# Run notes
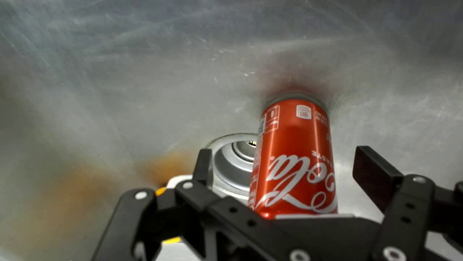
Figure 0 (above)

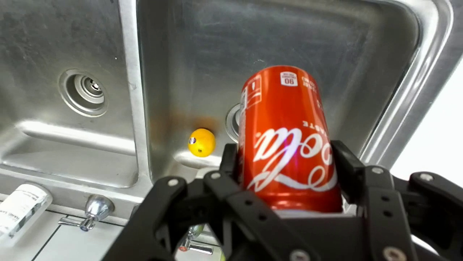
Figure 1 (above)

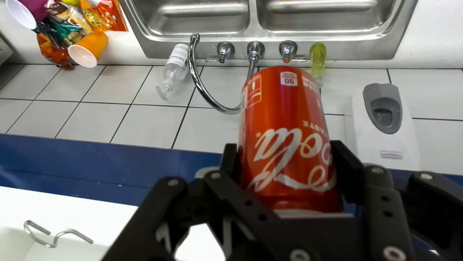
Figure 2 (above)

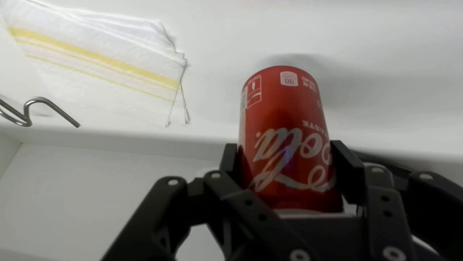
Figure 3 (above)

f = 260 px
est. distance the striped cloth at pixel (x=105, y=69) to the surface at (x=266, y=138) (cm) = 19.6
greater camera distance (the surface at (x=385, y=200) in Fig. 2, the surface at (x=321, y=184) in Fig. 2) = surface at (x=321, y=184) in Fig. 2
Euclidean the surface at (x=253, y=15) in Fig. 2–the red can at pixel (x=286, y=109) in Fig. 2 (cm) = 70.7
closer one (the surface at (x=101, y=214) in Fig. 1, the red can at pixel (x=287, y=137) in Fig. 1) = red can at pixel (x=287, y=137) in Fig. 1
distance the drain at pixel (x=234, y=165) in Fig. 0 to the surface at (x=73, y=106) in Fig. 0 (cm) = 18.6
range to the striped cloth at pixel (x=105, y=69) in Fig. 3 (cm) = 26.0
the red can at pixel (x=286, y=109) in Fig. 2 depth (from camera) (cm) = 14.8
